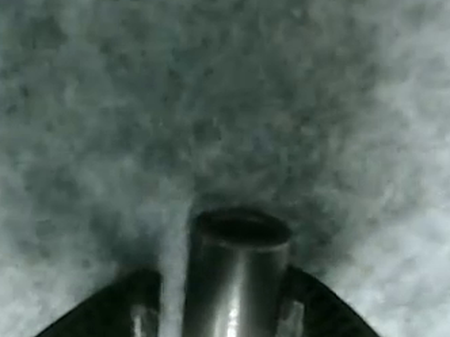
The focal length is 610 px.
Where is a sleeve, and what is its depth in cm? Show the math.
Pixel: (228, 303)
Edges: (184, 307), (279, 315)
Apparent span = sqrt((279 - 184)^2 + (315 - 307)^2) = 95 px
Physical span: about 1.7 cm
Depth = focal length * physical span / apparent span = 610 * 1.7 / 95 = 10.9 cm
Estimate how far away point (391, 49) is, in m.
0.112
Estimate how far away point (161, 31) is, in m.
0.101
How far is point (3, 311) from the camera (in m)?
0.109
